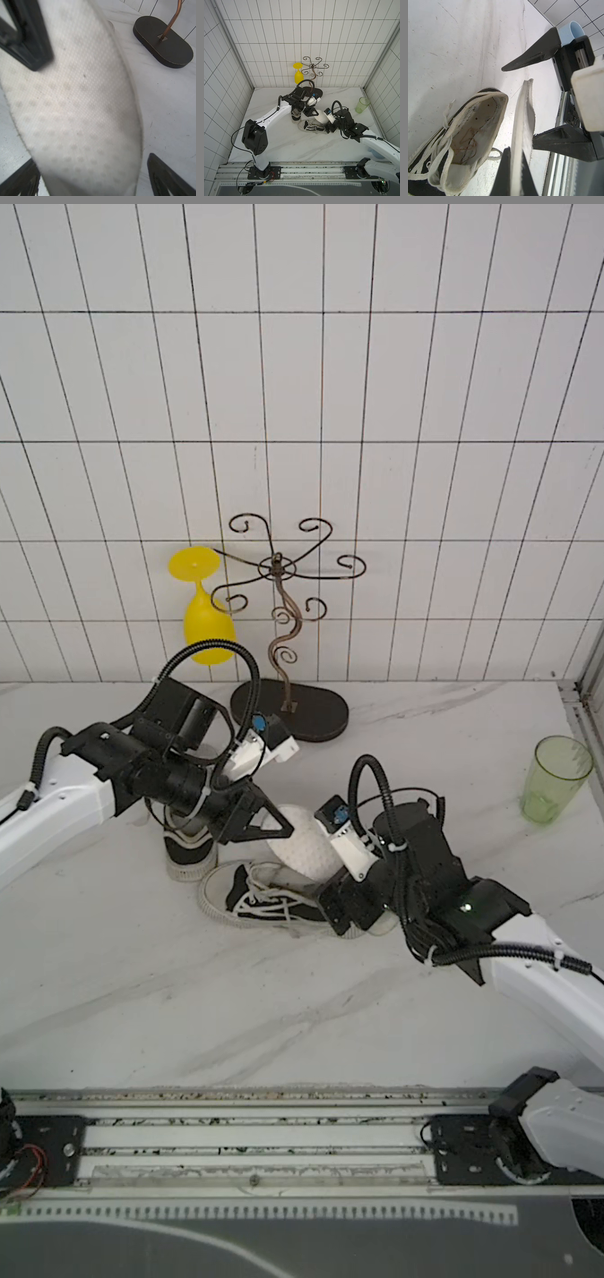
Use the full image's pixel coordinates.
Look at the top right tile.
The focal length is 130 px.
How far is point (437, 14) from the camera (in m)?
0.298
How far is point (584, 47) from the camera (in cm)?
14.0
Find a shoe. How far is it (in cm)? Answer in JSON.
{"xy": [464, 137], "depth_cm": 24.7}
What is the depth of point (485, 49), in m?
0.339
